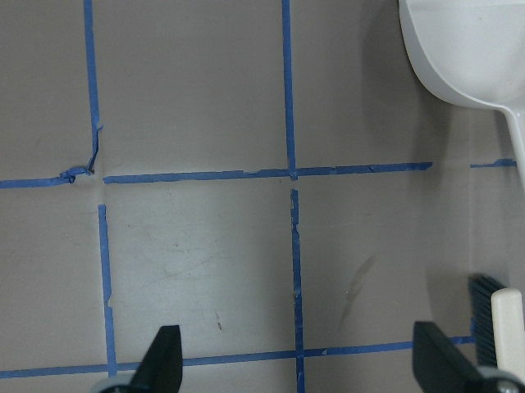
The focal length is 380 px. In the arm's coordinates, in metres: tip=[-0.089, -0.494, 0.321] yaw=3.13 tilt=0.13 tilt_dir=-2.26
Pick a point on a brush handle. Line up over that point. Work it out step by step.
Brush handle: pixel (505, 300)
Spot straight below the gripper: (255, 240)
Gap right in the picture ≈ 0.299 m
Gap up in the picture ≈ -0.076 m
Picture right, in the arm's axes = (cos(yaw), sin(yaw)) = (cos(3.13), sin(3.13)) = (-1.000, 0.012)
Picture up, in the arm's axes = (-sin(yaw), cos(yaw)) = (-0.012, -1.000)
Move = gap right × picture right + gap up × picture up = 0.299 × (-1.000, 0.012) + (-0.076) × (-0.012, -1.000) = (-0.298, 0.080) m
Goal = tip + move = (-0.089, -0.494) + (-0.298, 0.080) = (-0.387, -0.414) m
Distance to move = √((-0.298)² + 0.080²) = 0.309 m
Lined up before the move (within 0.02 m)? 0.309 ≥ 0.02, so no
